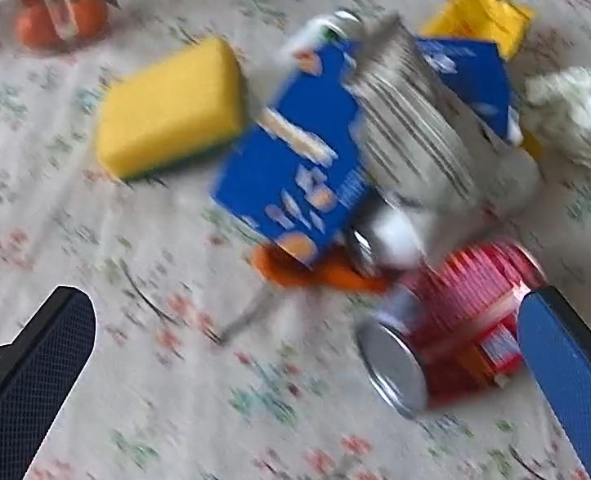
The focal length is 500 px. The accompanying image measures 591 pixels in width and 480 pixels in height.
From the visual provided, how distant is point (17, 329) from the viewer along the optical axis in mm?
244

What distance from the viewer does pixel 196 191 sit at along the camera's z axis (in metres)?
0.29

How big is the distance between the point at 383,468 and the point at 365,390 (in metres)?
0.04

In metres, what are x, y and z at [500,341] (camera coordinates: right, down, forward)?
(0.091, 0.049, 0.210)

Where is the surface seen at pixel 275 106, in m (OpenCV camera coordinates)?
(-0.009, -0.062, 0.228)

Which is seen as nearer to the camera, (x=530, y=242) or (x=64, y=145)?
(x=530, y=242)

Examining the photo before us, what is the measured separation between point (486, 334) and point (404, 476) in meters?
0.07

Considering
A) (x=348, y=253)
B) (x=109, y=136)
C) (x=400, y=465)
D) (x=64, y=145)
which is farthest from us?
(x=64, y=145)

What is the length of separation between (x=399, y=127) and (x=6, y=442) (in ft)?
0.61

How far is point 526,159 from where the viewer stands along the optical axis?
251 millimetres

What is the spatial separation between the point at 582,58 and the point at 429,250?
10.26 inches

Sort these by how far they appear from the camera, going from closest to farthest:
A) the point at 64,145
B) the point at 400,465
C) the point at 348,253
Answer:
1. the point at 400,465
2. the point at 348,253
3. the point at 64,145

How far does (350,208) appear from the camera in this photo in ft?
0.73

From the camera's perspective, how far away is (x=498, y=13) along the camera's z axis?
0.32 m

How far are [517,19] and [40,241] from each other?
1.169 feet

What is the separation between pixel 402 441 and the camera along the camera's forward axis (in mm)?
217

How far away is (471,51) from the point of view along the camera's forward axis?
0.25m

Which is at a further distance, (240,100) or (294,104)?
(240,100)

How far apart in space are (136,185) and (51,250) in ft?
0.21

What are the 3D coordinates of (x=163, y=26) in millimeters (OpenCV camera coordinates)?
(-108, -168, 366)

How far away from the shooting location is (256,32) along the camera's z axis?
358mm

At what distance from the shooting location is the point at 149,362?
0.777 ft

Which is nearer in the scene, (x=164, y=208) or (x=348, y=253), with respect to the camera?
(x=348, y=253)
